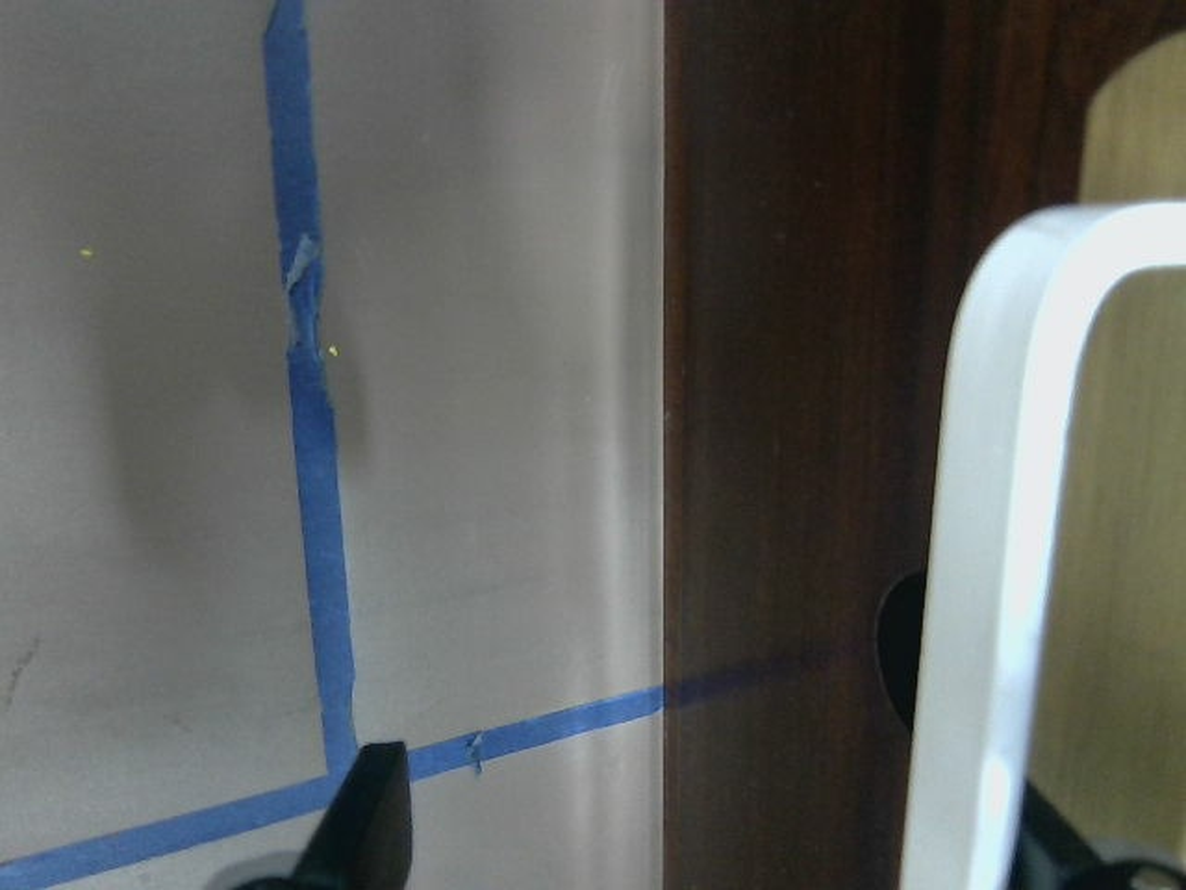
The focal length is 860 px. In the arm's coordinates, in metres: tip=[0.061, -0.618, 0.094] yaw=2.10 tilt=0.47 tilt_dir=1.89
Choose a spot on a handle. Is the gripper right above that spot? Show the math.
Handle: at (1003, 559)
Where the gripper would land: (492, 589)
Gap right in the image ≈ 0.022 m
Gap up in the image ≈ 0.051 m
Image right, in the arm's axes = (cos(yaw), sin(yaw)) = (cos(2.10), sin(2.10)) = (-0.505, 0.863)
Image up, in the arm's axes = (-sin(yaw), cos(yaw)) = (-0.863, -0.505)
Move = gap right × image right + gap up × image up = 0.022 × (-0.505, 0.863) + 0.051 × (-0.863, -0.505) = (-0.055, -0.007) m
Target = tip + move = (0.061, -0.618) + (-0.055, -0.007) = (0.006, -0.625) m
Distance to move = √((-0.055)² + (-0.007)²) = 0.055 m
Lined up (within 0.02 m)? 0.055 ≥ 0.02, so no
